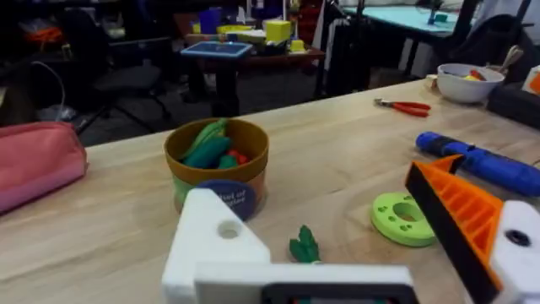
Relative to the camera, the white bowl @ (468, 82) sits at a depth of 75 centimetres.
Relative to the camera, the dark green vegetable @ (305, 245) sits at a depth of 37 centimetres.
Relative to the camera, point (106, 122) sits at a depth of 268 centimetres.
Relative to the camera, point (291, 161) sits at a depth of 55 centimetres.
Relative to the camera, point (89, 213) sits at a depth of 43 centimetres.
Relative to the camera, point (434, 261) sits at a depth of 37 centimetres.
